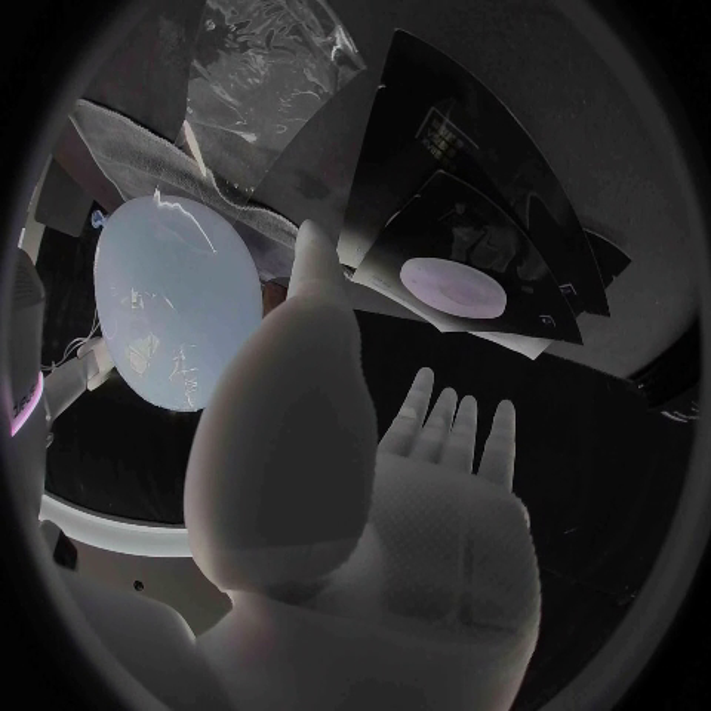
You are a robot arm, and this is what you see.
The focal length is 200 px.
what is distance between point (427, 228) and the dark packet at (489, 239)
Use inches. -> 1.4
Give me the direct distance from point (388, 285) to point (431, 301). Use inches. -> 1.8
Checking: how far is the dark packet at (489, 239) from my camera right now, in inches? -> 3.4
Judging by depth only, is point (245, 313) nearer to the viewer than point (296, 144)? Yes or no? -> no
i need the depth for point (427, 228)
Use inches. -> 4.1
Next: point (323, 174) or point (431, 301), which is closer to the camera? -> point (323, 174)
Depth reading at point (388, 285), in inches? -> 7.8
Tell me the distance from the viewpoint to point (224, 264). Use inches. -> 6.0
